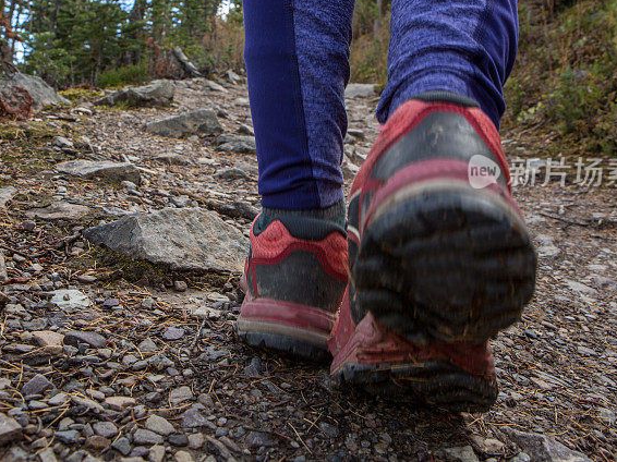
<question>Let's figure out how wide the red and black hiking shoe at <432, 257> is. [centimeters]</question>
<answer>Maybe 9.6 cm.</answer>
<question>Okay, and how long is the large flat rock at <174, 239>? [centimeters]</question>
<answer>16.9 cm.</answer>
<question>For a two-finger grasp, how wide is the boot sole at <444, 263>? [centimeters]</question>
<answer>I'd put it at 9.0 cm.</answer>
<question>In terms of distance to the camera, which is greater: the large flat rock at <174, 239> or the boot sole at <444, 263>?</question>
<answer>the large flat rock</answer>
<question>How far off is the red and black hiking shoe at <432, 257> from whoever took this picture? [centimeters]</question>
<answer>Estimated at 28.3 cm.</answer>
